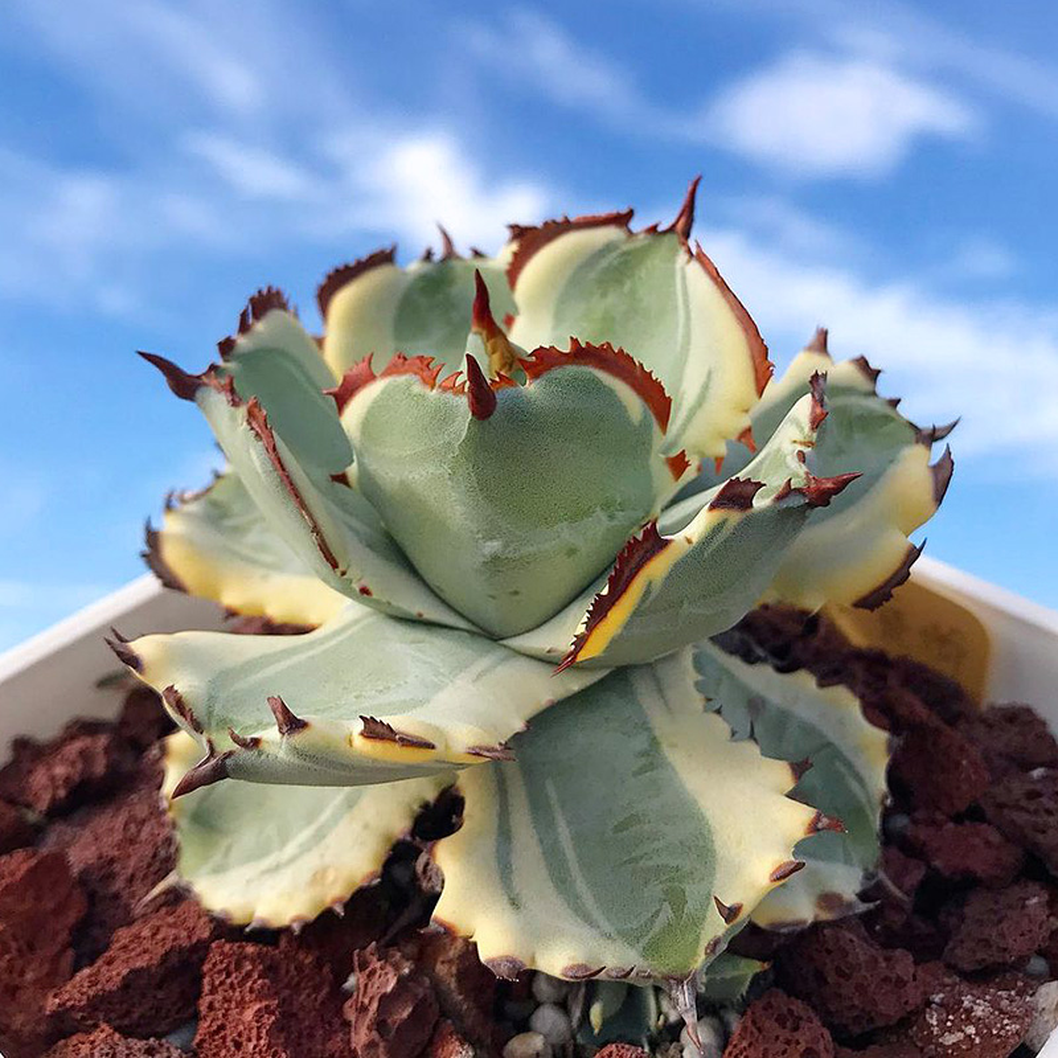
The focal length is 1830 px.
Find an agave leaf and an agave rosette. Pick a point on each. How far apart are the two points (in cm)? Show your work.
Agave leaf: pixel (343, 697), depth ≈ 20.5 cm
Agave rosette: pixel (532, 602), depth ≈ 21.1 cm
Offset in the image plane ≈ 2.4 cm
Depth offset = 21.1 − 20.5 = 0.6 cm
Straight-line distance = √(offset in the image plane² + depth offset²) = √(2.4² + 0.6²) = 2.5 cm
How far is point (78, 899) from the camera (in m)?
0.233
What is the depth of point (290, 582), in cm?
23.9
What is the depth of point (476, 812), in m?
0.212
